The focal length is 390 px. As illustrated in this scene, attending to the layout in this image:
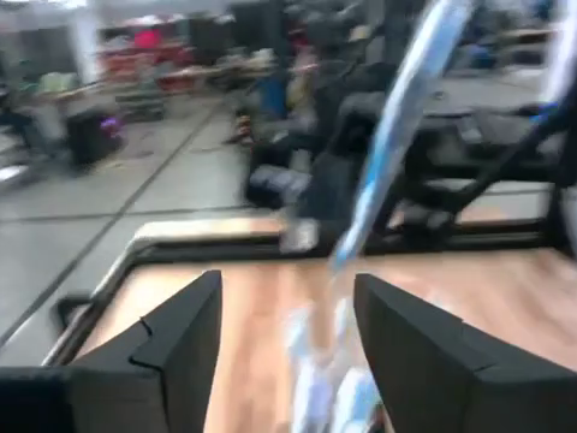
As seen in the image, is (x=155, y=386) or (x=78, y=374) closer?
(x=78, y=374)

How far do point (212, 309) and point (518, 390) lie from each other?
0.194 feet

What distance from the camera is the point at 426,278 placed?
62.7 centimetres

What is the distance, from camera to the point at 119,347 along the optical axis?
6.2 centimetres

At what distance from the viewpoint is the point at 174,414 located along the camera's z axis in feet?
0.21

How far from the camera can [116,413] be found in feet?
0.14

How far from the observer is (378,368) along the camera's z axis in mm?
92

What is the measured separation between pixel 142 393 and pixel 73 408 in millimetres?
17

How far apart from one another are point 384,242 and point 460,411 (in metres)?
0.64

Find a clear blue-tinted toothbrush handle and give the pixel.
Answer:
[393,143]

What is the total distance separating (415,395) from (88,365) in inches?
2.32

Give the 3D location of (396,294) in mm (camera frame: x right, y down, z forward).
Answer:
(25, 18, 92)

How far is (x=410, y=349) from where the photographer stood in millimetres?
77

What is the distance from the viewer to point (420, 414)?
0.246 feet

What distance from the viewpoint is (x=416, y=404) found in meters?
0.08

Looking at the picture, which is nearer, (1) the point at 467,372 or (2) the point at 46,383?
(2) the point at 46,383

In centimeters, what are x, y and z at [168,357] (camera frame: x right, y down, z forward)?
(-1.9, 2.2, 6.0)
